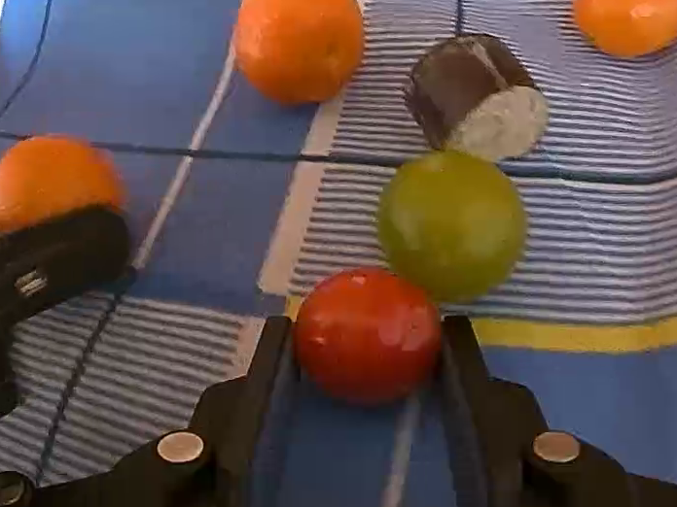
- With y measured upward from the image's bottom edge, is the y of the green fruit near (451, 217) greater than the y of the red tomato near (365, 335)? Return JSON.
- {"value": "yes"}
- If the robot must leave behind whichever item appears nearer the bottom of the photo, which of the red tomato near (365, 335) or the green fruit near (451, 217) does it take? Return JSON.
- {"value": "the green fruit"}
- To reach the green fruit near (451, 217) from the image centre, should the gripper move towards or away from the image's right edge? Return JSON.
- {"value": "towards"}
